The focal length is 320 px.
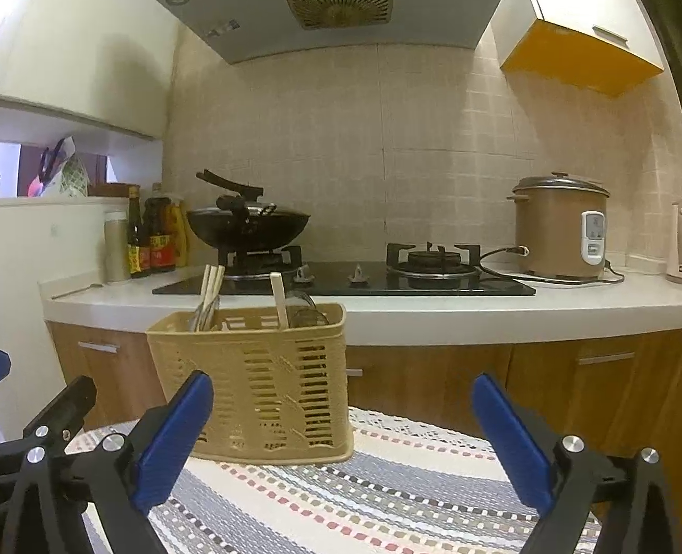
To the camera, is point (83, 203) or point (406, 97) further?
point (406, 97)

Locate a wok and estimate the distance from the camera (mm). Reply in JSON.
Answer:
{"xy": [248, 226], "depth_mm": 636}

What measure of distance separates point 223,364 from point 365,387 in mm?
265

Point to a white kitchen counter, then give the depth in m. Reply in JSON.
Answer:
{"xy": [451, 315], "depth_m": 0.408}

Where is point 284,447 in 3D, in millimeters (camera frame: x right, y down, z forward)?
(-54, 160, 270)

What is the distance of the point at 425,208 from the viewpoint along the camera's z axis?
37.95 inches

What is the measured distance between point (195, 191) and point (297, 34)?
665mm

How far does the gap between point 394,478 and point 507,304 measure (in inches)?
11.87

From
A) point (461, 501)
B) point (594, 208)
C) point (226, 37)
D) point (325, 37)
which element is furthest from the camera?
point (325, 37)

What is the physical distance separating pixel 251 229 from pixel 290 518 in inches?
21.63

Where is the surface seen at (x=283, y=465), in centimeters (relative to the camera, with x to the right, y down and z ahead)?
(-5.7, 18.3, 27.0)

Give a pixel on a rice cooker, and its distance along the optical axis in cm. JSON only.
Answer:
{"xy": [561, 226], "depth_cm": 60.2}

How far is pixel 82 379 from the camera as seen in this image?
11.5cm

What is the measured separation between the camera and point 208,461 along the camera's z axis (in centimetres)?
27.0

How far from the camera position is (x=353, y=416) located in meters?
0.352

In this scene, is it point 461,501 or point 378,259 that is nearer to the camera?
point 461,501

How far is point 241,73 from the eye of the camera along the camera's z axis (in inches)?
37.73

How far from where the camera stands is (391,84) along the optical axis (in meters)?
0.908

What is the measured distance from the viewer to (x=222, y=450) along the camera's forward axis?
273 mm

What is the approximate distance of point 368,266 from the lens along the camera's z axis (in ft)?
2.679
